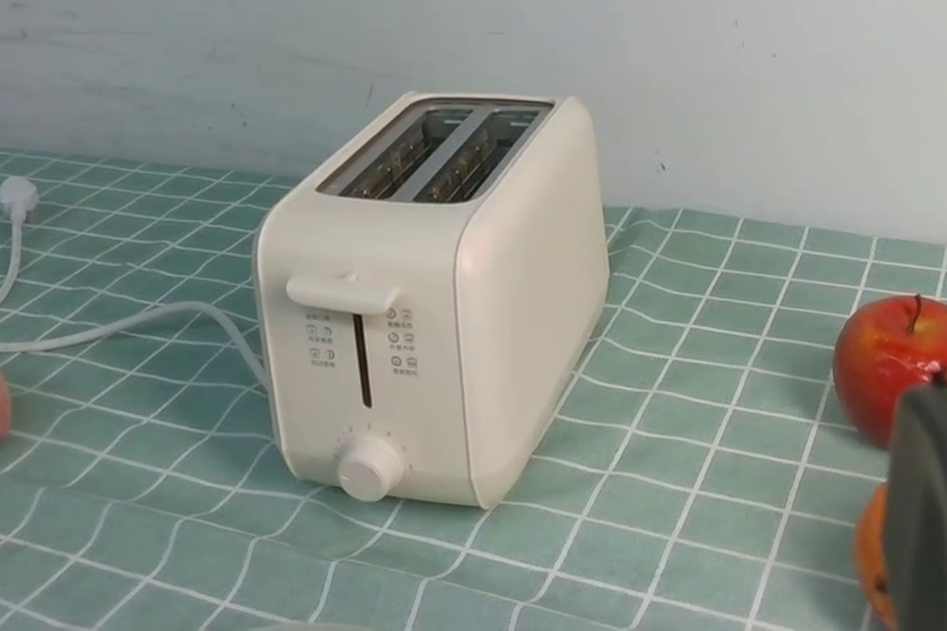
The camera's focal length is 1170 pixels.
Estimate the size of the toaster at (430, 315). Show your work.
True size ≈ 24.3 cm
Endpoints: (427, 501), (434, 95)
Apparent size = √((434 - 427)² + (501 - 95)²) = 406 px
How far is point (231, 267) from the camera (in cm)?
93.3
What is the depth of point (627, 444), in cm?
67.6
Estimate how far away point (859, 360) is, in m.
0.635
